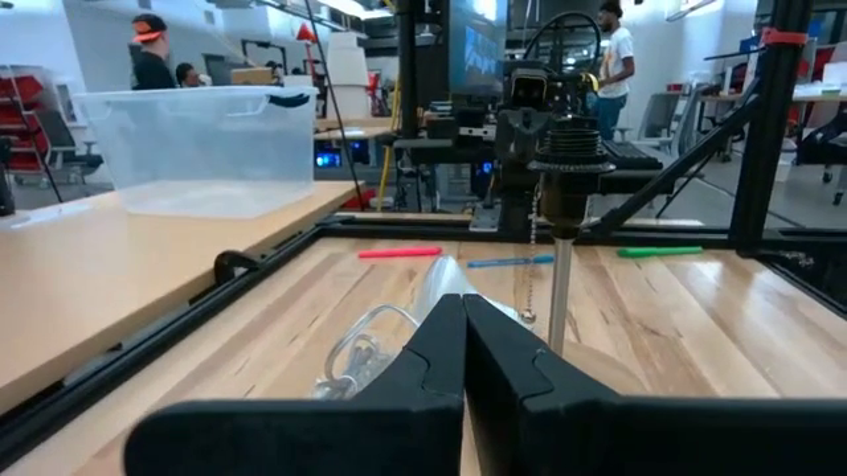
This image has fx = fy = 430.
The sideways correction needed to align the end effector with the metal post at [563, 243] is 8.5 centimetres to the right.
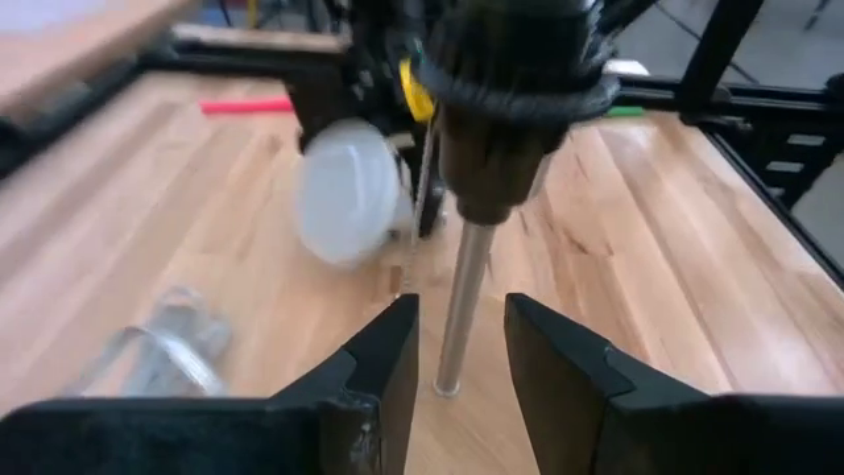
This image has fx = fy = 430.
The sideways correction needed to align the end effector with the metal post at [476, 238] is 1.0 centimetres to the right.
